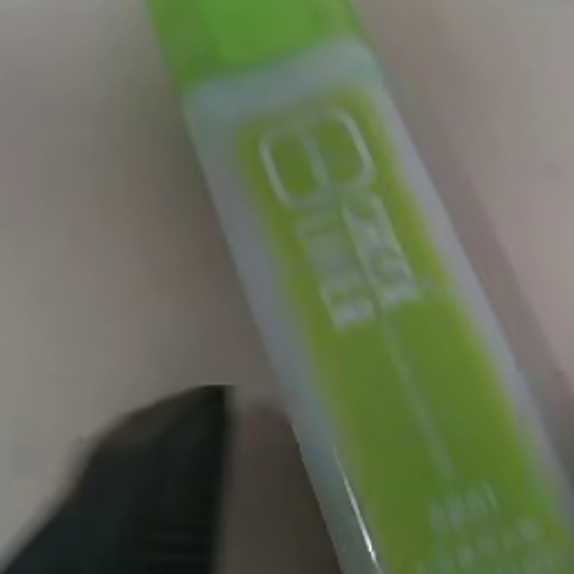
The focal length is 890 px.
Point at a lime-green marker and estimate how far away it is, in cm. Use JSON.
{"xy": [372, 302], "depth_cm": 9.4}
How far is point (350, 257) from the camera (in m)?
0.096
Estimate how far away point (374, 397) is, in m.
0.091
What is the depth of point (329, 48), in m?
0.104
